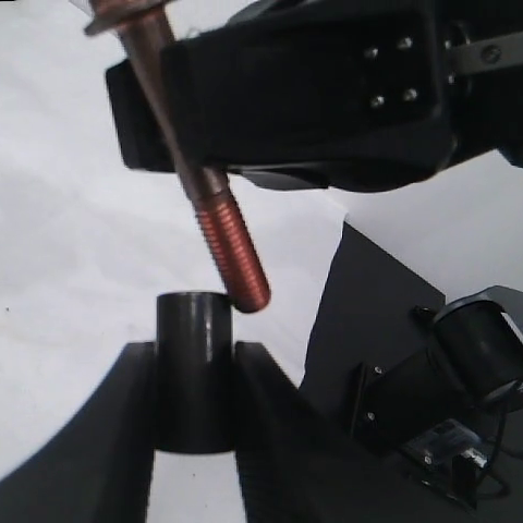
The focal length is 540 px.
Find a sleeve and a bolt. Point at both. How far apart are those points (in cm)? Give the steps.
Sleeve: at (195, 371), depth ≈ 10.6 cm
Bolt: at (228, 247), depth ≈ 11.5 cm
Gap across the image ≈ 2.5 cm
Depth gap = 11.5 − 10.6 = 0.9 cm
Total distance = √(gap across the image² + depth gap²) = √(2.5² + 0.9²) = 2.7 cm
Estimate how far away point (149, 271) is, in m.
0.54
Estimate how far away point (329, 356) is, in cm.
58.1
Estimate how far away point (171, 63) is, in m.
0.10
